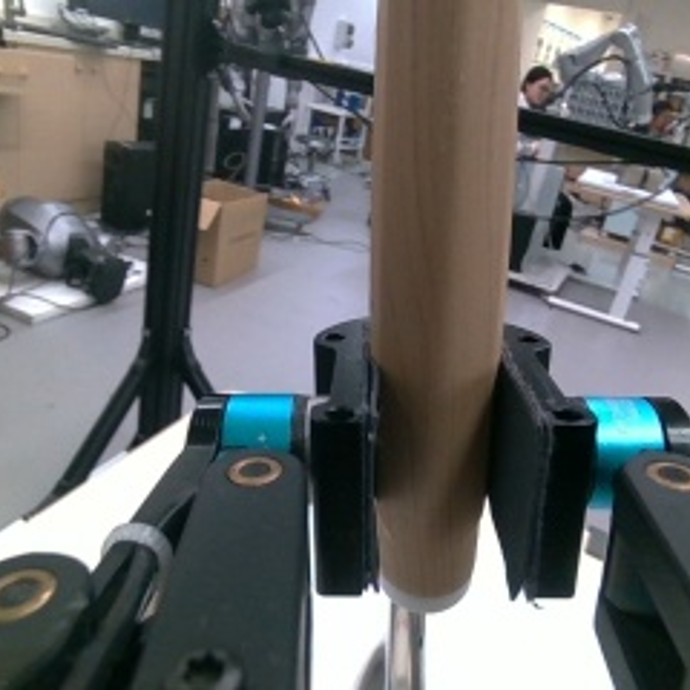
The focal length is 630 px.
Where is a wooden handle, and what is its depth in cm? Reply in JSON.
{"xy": [447, 38], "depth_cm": 7.6}
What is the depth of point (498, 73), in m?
0.079
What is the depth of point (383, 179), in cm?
8.5
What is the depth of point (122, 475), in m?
0.573
